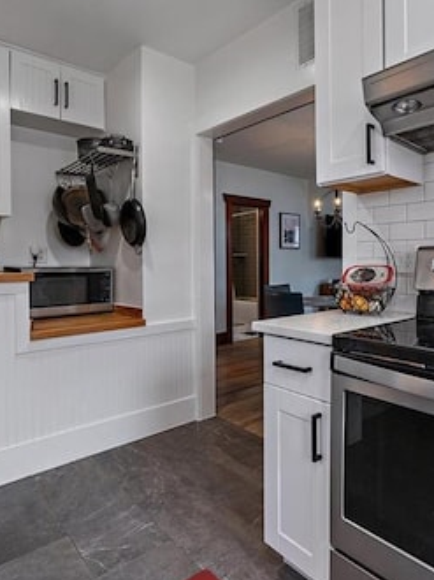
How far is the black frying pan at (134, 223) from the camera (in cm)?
267.6
